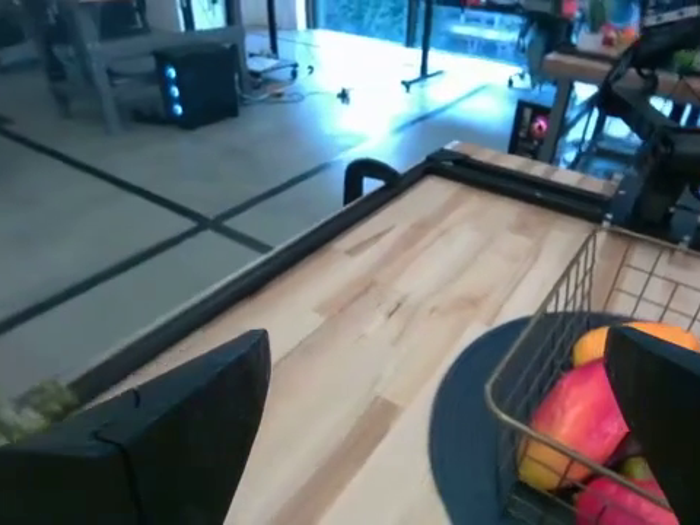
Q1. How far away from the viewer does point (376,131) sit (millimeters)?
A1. 3490

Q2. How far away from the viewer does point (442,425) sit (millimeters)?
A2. 405

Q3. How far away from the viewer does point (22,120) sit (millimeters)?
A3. 3572

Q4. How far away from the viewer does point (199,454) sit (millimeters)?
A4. 79

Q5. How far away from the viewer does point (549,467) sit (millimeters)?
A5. 332

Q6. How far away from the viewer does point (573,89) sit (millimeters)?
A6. 1872

